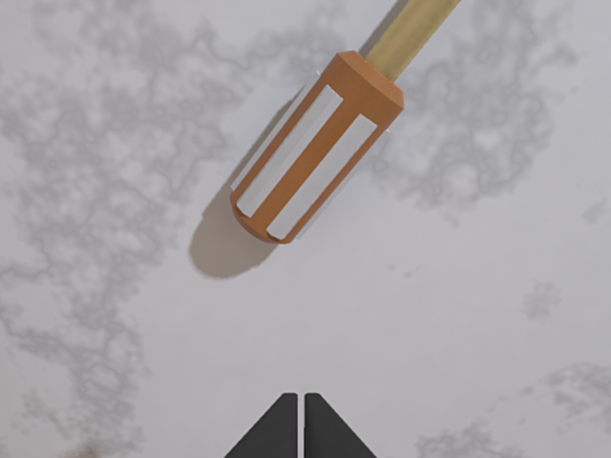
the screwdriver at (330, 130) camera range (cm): 13
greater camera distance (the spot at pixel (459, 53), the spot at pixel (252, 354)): spot at pixel (252, 354)
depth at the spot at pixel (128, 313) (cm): 18
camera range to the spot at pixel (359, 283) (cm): 18
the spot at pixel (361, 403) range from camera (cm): 20
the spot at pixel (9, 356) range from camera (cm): 19
